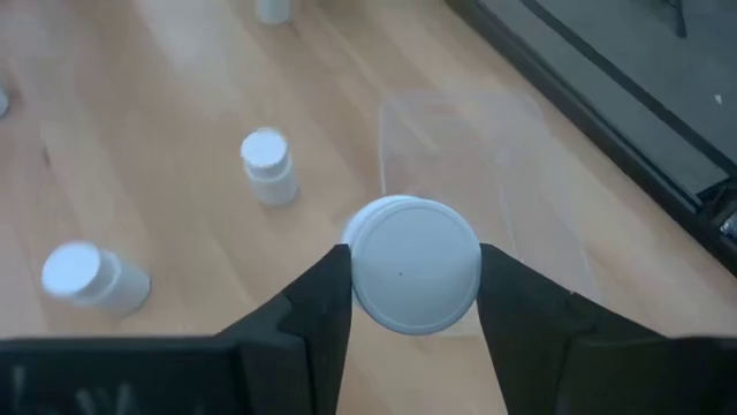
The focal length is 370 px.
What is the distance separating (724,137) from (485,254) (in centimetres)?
213.0

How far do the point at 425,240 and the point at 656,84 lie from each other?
2133 mm

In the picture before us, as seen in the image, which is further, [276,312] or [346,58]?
[346,58]

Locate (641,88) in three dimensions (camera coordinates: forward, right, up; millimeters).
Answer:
(1662, 1238, 540)

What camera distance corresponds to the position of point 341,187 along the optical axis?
36.2 centimetres

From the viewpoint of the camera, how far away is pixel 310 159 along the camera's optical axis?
1.218 ft

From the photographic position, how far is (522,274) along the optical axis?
8.3 centimetres

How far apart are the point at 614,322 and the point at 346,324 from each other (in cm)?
5.8

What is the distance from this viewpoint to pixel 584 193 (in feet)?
1.248

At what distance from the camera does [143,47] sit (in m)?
0.412

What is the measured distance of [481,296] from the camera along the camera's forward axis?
0.086 meters

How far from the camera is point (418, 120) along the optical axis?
401 mm

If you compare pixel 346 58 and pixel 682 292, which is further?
pixel 346 58

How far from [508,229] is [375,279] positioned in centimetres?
29.3

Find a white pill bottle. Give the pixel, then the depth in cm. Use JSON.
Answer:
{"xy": [416, 264], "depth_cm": 9.5}

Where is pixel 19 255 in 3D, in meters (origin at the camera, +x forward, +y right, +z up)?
(0.312, -0.293, -0.040)

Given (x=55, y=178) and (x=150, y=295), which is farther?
(x=55, y=178)

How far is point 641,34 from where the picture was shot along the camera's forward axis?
181.1cm
